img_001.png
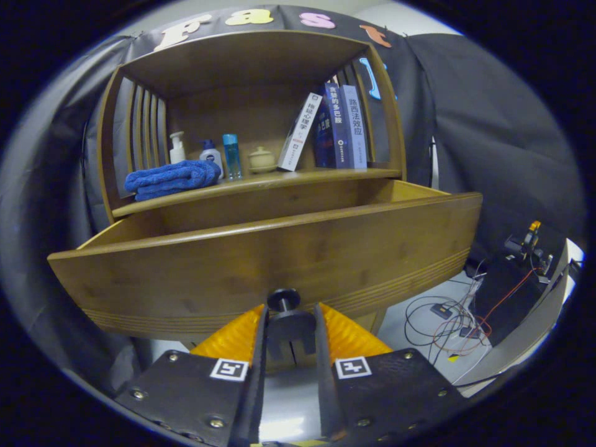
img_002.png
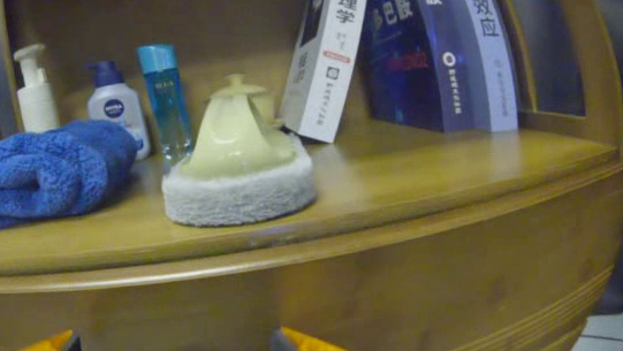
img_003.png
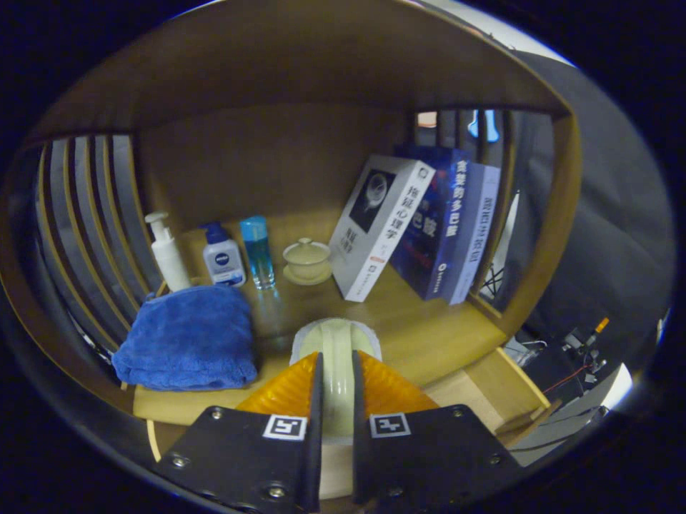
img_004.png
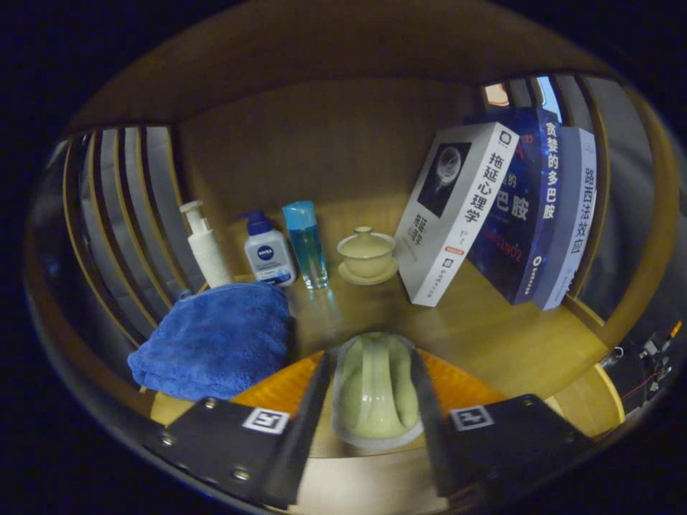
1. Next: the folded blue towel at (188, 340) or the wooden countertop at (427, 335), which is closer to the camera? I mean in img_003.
The folded blue towel.
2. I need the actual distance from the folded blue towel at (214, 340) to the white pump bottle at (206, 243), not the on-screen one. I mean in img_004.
17.7 cm.
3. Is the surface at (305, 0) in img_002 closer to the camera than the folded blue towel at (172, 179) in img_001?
No.
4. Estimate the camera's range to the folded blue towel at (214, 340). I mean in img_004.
18.2 cm.
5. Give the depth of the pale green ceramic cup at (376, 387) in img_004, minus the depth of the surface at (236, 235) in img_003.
-28.4 cm.
